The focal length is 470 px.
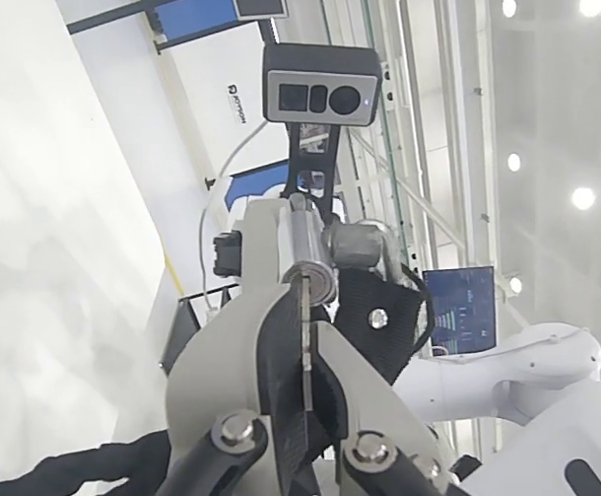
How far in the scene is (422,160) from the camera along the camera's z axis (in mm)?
5845

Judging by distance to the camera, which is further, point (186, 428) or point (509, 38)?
point (509, 38)

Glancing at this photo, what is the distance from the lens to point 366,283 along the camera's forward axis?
17.2cm

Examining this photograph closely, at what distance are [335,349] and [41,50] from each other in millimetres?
560

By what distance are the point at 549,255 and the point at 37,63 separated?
540.9 cm

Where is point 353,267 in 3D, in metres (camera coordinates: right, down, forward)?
(0.019, 0.007, 0.173)

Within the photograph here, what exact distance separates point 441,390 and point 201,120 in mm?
4289

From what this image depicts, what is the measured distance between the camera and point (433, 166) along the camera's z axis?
19.362 ft

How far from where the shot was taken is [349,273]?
173 mm

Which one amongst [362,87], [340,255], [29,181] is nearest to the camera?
[340,255]

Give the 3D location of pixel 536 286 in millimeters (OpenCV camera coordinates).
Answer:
(2707, 430, 5327)

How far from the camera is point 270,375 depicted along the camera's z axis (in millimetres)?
105

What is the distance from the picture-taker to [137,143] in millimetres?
3453

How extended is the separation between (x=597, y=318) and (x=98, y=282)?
535.7cm

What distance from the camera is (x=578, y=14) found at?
163.01 inches

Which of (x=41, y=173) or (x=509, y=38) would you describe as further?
(x=509, y=38)

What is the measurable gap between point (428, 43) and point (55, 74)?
214.92 inches

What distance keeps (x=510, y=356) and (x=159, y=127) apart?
3.902 metres

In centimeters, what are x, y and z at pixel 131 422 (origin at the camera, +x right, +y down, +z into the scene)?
(-17.2, 17.5, 45.6)

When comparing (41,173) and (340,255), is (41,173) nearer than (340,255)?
No

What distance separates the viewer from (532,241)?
5.207m

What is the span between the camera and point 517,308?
5498mm

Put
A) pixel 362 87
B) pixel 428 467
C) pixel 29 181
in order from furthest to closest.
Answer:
pixel 29 181 → pixel 362 87 → pixel 428 467
